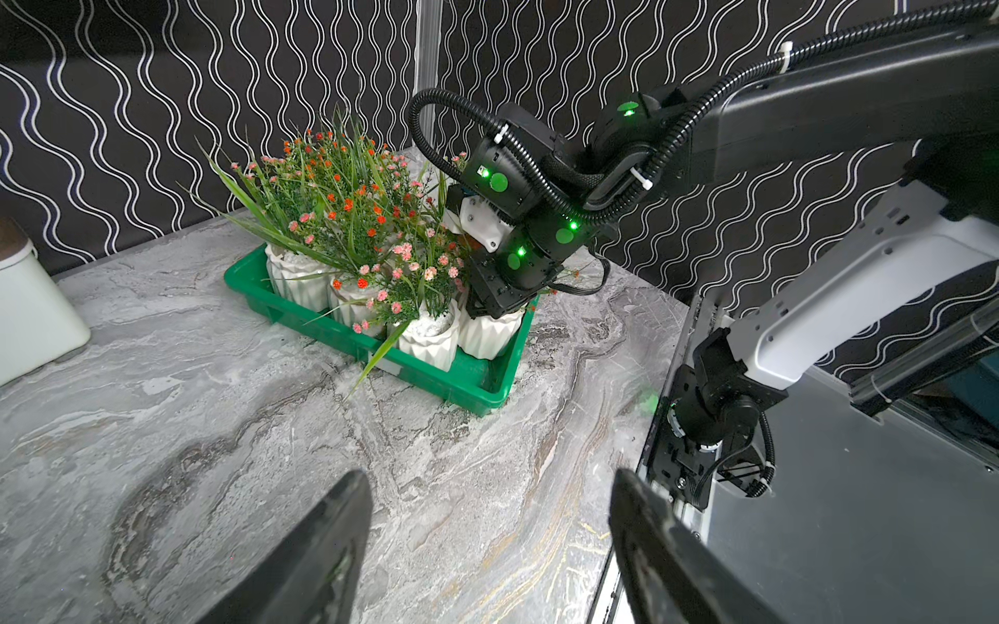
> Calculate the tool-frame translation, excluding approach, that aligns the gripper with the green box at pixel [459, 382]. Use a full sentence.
Move the gripper 3.7 cm to the left and 17.2 cm down.
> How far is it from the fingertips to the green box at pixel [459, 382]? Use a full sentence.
The green box at pixel [459, 382] is located 30.4 cm from the end effector's fingertips.
